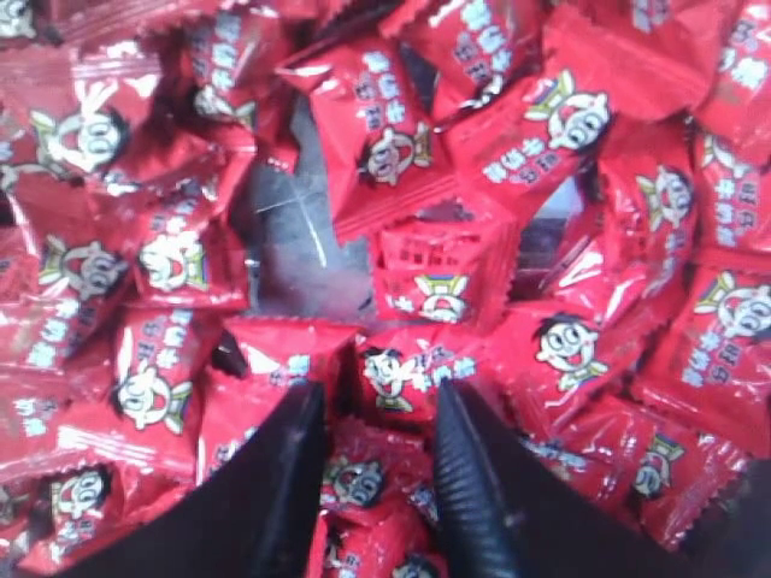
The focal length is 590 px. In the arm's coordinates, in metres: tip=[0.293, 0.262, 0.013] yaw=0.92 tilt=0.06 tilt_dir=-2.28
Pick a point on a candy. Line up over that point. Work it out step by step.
Candy: pixel (402, 373)
Spot straight below the gripper: (384, 386)
Offset right in the image ≈ 0.003 m
Offset up in the image ≈ 0.004 m
Image right, in the arm's axes = (cos(yaw), sin(yaw)) = (cos(0.92), sin(0.92)) = (0.606, 0.796)
Image up, in the arm's axes = (-sin(yaw), cos(yaw)) = (-0.796, 0.606)
Move = offset right × image right + offset up × image up = 0.003 × (0.606, 0.796) + 0.004 × (-0.796, 0.606) = (-0.001, 0.005) m
Target = tip + move = (0.293, 0.262) + (-0.001, 0.005) = (0.292, 0.267) m
Length of the move = √((-0.001)² + 0.005²) = 0.005 m
Lined up before the move (within 0.02 m)? 0.005 < 0.02, so yes
